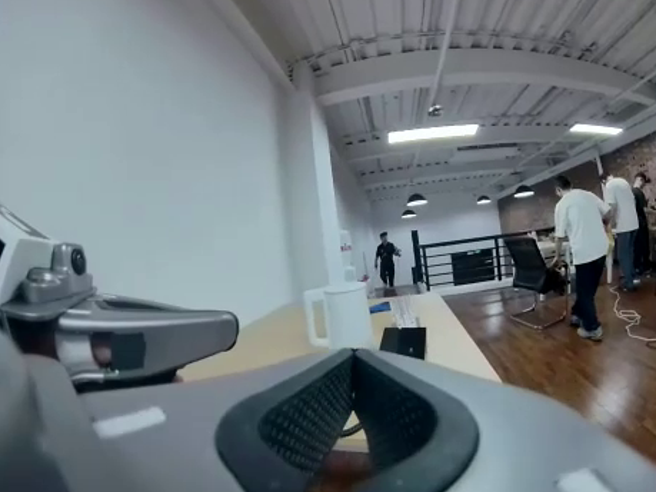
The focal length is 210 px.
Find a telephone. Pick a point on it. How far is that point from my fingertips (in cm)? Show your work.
Where the fingertips would meet: at (343, 344), depth ≈ 10.7 cm
Telephone: at (405, 343), depth ≈ 50.5 cm
Forward = object depth - fingertip depth = 50.5 - 10.7 = 39.8 cm
Right of the fingertips ≈ 12.8 cm
Down from the fingertips ≈ 20.0 cm
Total distance = sqrt(forward^2 + right^2 + down^2) = sqrt(39.8^2 + 12.8^2 + 20.0^2) = 46.3 cm
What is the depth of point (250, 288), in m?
1.085
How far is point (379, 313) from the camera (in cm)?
98.9
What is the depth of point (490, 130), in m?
3.297
